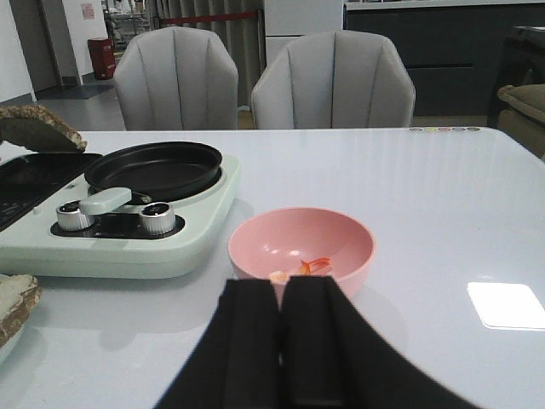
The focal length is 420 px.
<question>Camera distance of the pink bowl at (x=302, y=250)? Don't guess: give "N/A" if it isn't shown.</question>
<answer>around 42.8cm</answer>
